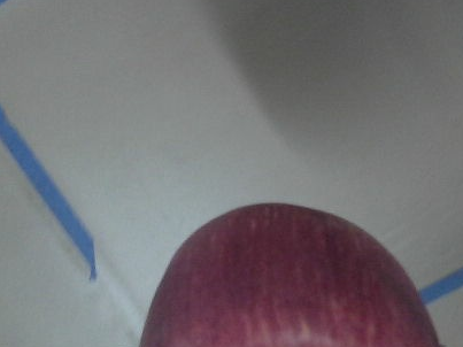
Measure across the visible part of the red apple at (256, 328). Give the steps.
Physical span ≈ 7.4 cm
Endpoints: (145, 328), (432, 328)
Span in pixels = 432 - 145 = 287 px
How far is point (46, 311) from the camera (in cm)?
28.9
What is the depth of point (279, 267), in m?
0.13
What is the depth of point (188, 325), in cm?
12.9
